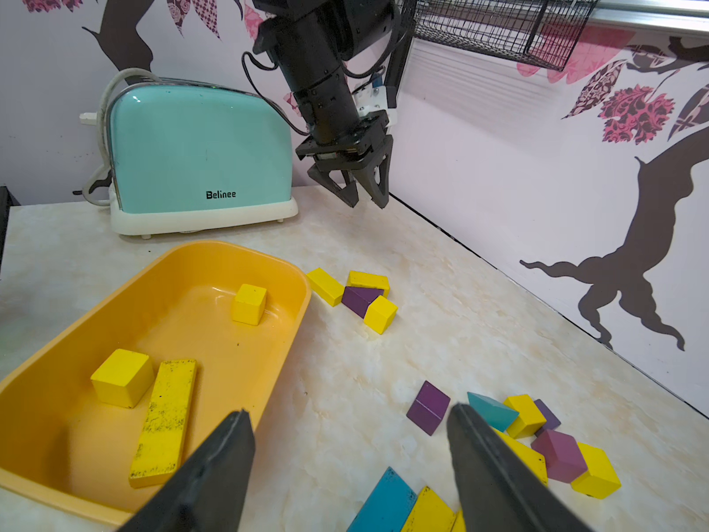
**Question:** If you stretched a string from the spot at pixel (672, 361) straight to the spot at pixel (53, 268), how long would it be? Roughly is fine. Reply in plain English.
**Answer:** The spot at pixel (53, 268) lies at a distance from the spot at pixel (672, 361) of about 879 mm.

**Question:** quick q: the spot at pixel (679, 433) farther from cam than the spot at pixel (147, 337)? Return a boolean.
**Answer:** true

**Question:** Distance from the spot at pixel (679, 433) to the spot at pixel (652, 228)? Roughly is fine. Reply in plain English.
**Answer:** The vector from the spot at pixel (652, 228) to the spot at pixel (679, 433) has a length of 274 mm.

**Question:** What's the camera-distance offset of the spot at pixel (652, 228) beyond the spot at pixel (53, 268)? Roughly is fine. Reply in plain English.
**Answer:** From the viewpoint, the spot at pixel (652, 228) is farther than the spot at pixel (53, 268) by approximately 130 mm.

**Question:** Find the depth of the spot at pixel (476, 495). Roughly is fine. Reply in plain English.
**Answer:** From the viewpoint of this photo, the spot at pixel (476, 495) is 78 mm away.

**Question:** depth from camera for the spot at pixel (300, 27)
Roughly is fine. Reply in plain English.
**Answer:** The spot at pixel (300, 27) has a depth from the camera of 252 mm.

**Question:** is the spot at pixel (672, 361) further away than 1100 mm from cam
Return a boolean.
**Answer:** false

